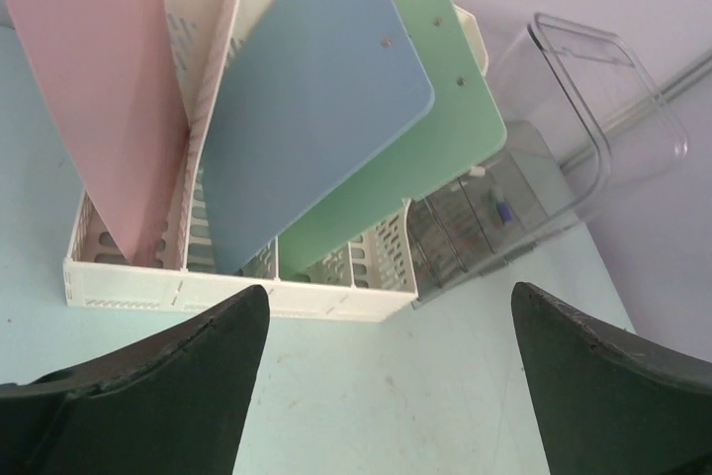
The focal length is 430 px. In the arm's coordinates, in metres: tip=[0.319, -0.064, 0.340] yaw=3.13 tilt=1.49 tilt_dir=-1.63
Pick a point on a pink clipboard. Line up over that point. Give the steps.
Pink clipboard: at (97, 47)
Going straight down, the gripper lands at: (210, 433)
Offset right in the picture ≈ -0.153 m
Offset up in the picture ≈ 0.187 m
Picture right, in the arm's axes = (cos(yaw), sin(yaw)) = (cos(3.13), sin(3.13)) = (-1.000, 0.012)
Picture up, in the arm's axes = (-sin(yaw), cos(yaw)) = (-0.012, -1.000)
Move = offset right · picture right + offset up · picture up = -0.153 · (-1.000, 0.012) + 0.187 · (-0.012, -1.000) = (0.151, -0.189) m
New position = tip + move = (0.319, -0.064) + (0.151, -0.189) = (0.470, -0.253) m
Distance to move = √(0.151² + (-0.189)²) = 0.242 m
Lined up already (within 0.02 m)? 0.242 ≥ 0.02, so no
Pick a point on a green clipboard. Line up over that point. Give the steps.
Green clipboard: at (458, 136)
Going straight down, the gripper lands at: (210, 433)
Offset right in the picture ≈ 0.100 m
Offset up in the picture ≈ 0.192 m
Picture right, in the arm's axes = (cos(yaw), sin(yaw)) = (cos(3.13), sin(3.13)) = (-1.000, 0.012)
Picture up, in the arm's axes = (-sin(yaw), cos(yaw)) = (-0.012, -1.000)
Move = offset right · picture right + offset up · picture up = 0.100 · (-1.000, 0.012) + 0.192 · (-0.012, -1.000) = (-0.102, -0.191) m
New position = tip + move = (0.319, -0.064) + (-0.102, -0.191) = (0.217, -0.255) m
Distance to move = √((-0.102)² + (-0.191)²) = 0.217 m
Lined up already (within 0.02 m)? 0.217 ≥ 0.02, so no
